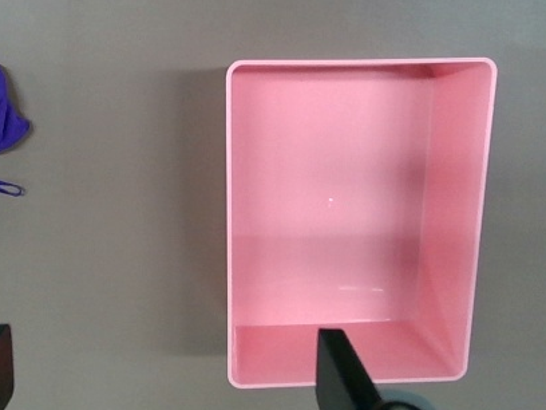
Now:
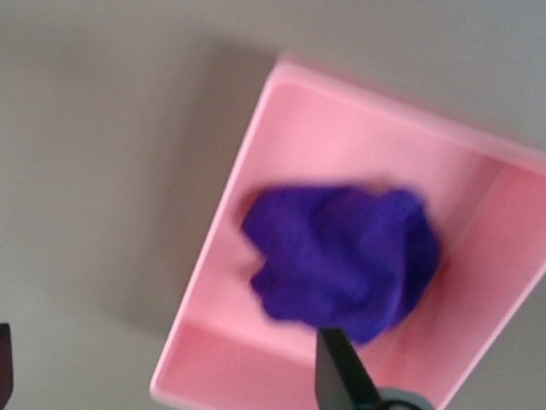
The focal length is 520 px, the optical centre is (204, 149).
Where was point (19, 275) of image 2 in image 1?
[81, 343]
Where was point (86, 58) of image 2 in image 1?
[82, 127]
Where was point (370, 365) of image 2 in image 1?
[408, 304]
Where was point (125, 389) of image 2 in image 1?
out of view
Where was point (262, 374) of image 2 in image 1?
hidden
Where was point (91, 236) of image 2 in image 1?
[133, 280]
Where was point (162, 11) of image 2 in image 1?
[130, 69]
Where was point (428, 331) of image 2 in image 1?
[437, 245]
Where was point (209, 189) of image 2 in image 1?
[215, 198]
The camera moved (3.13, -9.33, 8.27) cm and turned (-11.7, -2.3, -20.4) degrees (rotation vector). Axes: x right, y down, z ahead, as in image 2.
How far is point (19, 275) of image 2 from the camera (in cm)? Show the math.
Match in image 1: (81, 343)
Lens distortion: small
Without the rotation = (81, 343) rotated by (11.7, 2.3, 20.4) degrees = (69, 182)
Disparity in y = 182 − 275 = -93 px
Pixels from centre = 182 − 149 = 33 px
Depth = (focal length × move down − pixels from centre × move ahead) ÷ disparity = (520 × (-9.33) − 33 × 8.27) ÷ (-93) = (-4851.6 − 272.91) ÷ (-93) = -5124.51 ÷ (-93) = 55.1 cm
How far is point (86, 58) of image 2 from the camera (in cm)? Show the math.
Match in image 1: (82, 127)
Lens distortion: small
Without the rotation = (82, 127) rotated by (11.7, 2.3, 20.4) degrees = (134, -18)
Disparity in y = -18 − 58 = -76 px
Pixels from centre = -18 − 149 = -167 px
Depth = (focal length × move down − pixels from centre × move ahead) ÷ disparity = (520 × (-9.33) − (-167) × 8.27) ÷ (-76) = (-4851.6 − (-1381.09)) ÷ (-76) = -3470.51 ÷ (-76) = 45.7 cm
